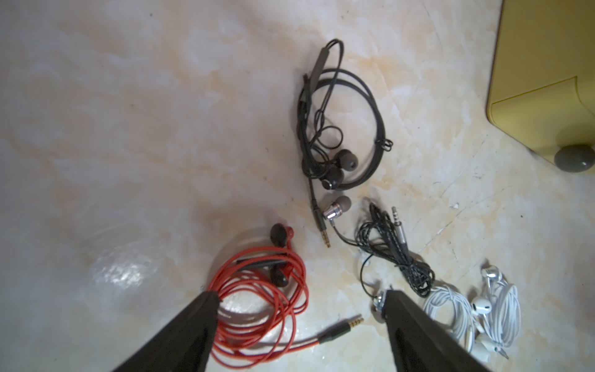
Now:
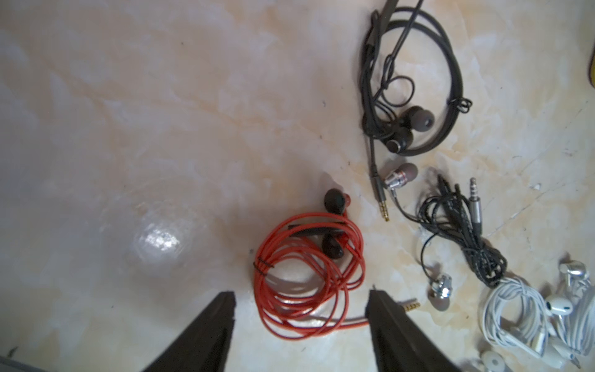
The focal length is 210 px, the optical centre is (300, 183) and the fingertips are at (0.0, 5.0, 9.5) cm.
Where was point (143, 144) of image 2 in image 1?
[92, 197]
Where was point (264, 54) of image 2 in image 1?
[210, 111]
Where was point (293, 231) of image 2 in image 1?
[241, 265]
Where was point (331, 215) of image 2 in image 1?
[274, 248]
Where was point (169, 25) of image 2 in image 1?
[119, 90]
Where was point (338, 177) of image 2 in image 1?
[283, 212]
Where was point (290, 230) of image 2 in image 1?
[238, 265]
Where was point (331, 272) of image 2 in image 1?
[279, 300]
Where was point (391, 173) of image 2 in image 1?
[329, 205]
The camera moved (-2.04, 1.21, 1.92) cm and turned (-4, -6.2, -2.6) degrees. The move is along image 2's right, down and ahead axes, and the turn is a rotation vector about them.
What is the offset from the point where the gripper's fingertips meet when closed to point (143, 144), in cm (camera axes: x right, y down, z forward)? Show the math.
Match in image 1: (92, 197)
Lens distortion: small, but non-square pixels can throw off triangulation
Estimated depth ≈ 10.4 cm
Right of the camera = (x - centre x) × depth / focal length = (143 - 300) × 10.4 / 210 = -7.8 cm
Down from the camera = (y - centre y) × depth / focal length = (144 - 183) × 10.4 / 210 = -1.9 cm
From the fingertips = (right, down, depth) - fingertips = (-7.8, -1.9, 10.4) - (0.0, 5.0, 9.5) = (-7.8, -6.9, 0.9) cm
If I closed now, would that point be between the fingertips? no
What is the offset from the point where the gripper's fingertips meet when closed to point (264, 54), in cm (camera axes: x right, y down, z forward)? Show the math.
Match in image 1: (210, 111)
Lens distortion: small, but non-square pixels can throw off triangulation
Estimated depth ≈ 11.6 cm
Right of the camera ≈ -2.0 cm
Down from the camera ≈ -6.7 cm
From the fingertips = (right, down, depth) - fingertips = (-2.0, -6.7, 11.6) - (0.0, 5.0, 9.5) = (-2.0, -11.7, 2.1) cm
If I closed now, would that point be between the fingertips? no
